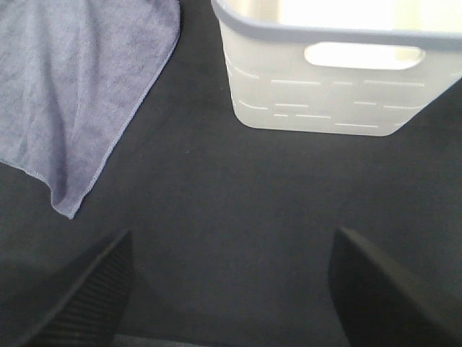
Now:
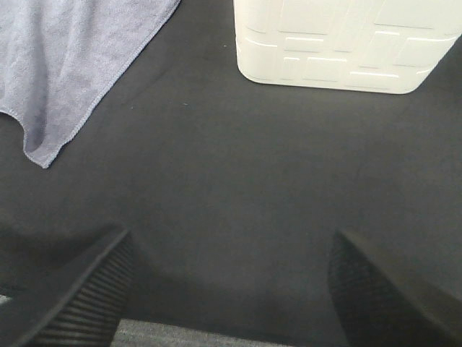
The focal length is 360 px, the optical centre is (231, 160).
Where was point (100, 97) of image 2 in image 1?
[112, 147]
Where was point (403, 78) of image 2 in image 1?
[382, 127]
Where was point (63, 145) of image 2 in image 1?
[84, 196]
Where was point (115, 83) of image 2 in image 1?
[124, 132]
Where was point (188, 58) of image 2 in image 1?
[188, 103]
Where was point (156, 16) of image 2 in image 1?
[156, 57]
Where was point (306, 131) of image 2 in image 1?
[295, 176]
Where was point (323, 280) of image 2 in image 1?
[306, 314]
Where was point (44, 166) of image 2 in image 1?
[70, 217]
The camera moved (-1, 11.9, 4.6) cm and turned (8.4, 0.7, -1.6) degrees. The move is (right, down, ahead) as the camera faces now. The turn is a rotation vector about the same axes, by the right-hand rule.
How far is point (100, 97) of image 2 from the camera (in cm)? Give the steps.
In image 1: (112, 147)
Lens distortion: small
Without the rotation = (112, 147) rotated by (-8.4, -0.7, 1.6) degrees = (106, 197)
Shift in y = 197 − 97 = 100 px
Pixels from centre = 197 − 160 = 37 px
Depth = (focal length × move down − pixels from centre × move ahead) / shift = (360 × 11.9 − 37 × 4.6) / 100 = (4284 − 170.2) / 100 = 4113.8 / 100 = 41.1 cm
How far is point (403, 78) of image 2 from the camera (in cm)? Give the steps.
In image 1: (382, 127)
Lens distortion: small
Without the rotation = (382, 127) rotated by (-8.4, -0.7, 1.6) degrees = (377, 184)
Shift in y = 184 − 78 = 106 px
Pixels from centre = 184 − 160 = 24 px
Depth = (focal length × move down − pixels from centre × move ahead) / shift = (360 × 11.9 − 24 × 4.6) / 106 = (4284 − 110.4) / 106 = 4173.6 / 106 = 39.4 cm
